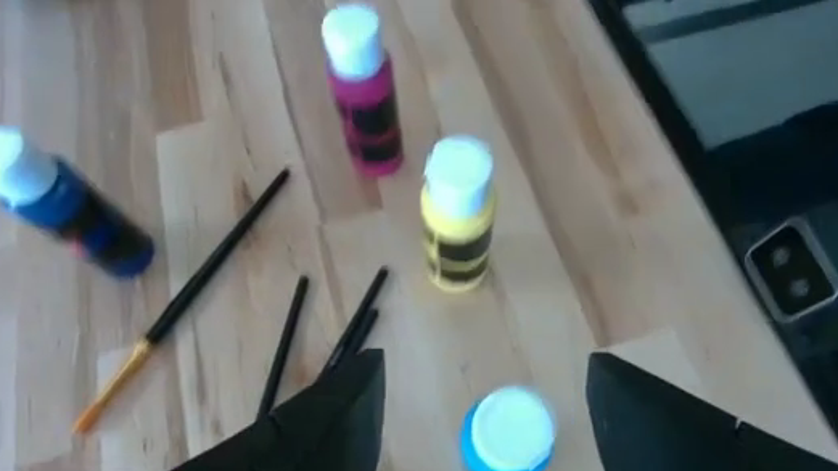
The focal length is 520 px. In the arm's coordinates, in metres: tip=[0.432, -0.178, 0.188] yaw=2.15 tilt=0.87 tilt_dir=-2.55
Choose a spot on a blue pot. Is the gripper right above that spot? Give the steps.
Blue pot: at (509, 434)
Where the gripper would land: (479, 456)
Gap right in the picture ≈ 0.010 m
Gap up in the picture ≈ 0.006 m
Picture right, in the arm's axes = (cos(yaw), sin(yaw)) = (cos(2.15), sin(2.15)) = (-0.547, 0.837)
Picture up, in the arm's axes = (-sin(yaw), cos(yaw)) = (-0.837, -0.547)
Move = gap right × picture right + gap up × picture up = 0.010 × (-0.547, 0.837) + 0.006 × (-0.837, -0.547) = (-0.010, 0.005) m
Goal = tip + move = (0.432, -0.178) + (-0.010, 0.005) = (0.422, -0.173) m
Distance to move = √((-0.010)² + 0.005²) = 0.011 m
Lined up (within 0.02 m)? 0.011 < 0.02, so yes
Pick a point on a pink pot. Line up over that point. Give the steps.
Pink pot: at (362, 97)
Where the gripper would land: (479, 456)
Gap right in the picture ≈ -0.050 m
Gap up in the picture ≈ 0.175 m
Picture right, in the arm's axes = (cos(yaw), sin(yaw)) = (cos(2.15), sin(2.15)) = (-0.547, 0.837)
Picture up, in the arm's axes = (-sin(yaw), cos(yaw)) = (-0.837, -0.547)
Move = gap right × picture right + gap up × picture up = -0.050 × (-0.547, 0.837) + 0.175 × (-0.837, -0.547) = (-0.119, -0.138) m
Goal = tip + move = (0.432, -0.178) + (-0.119, -0.138) = (0.313, -0.316) m
Distance to move = √((-0.119)² + (-0.138)²) = 0.182 m
Lined up before moving (within 0.02 m)? 0.182 ≥ 0.02, so no
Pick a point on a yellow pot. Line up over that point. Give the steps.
Yellow pot: at (457, 212)
Where the gripper would land: (479, 456)
Gap right in the picture ≈ -0.005 m
Gap up in the picture ≈ 0.099 m
Picture right, in the arm's axes = (cos(yaw), sin(yaw)) = (cos(2.15), sin(2.15)) = (-0.547, 0.837)
Picture up, in the arm's axes = (-sin(yaw), cos(yaw)) = (-0.837, -0.547)
Move = gap right × picture right + gap up × picture up = -0.005 × (-0.547, 0.837) + 0.099 × (-0.837, -0.547) = (-0.080, -0.058) m
Goal = tip + move = (0.432, -0.178) + (-0.080, -0.058) = (0.352, -0.236) m
Distance to move = √((-0.080)² + (-0.058)²) = 0.099 m
Lined up before moving (within 0.02 m)? 0.099 ≥ 0.02, so no
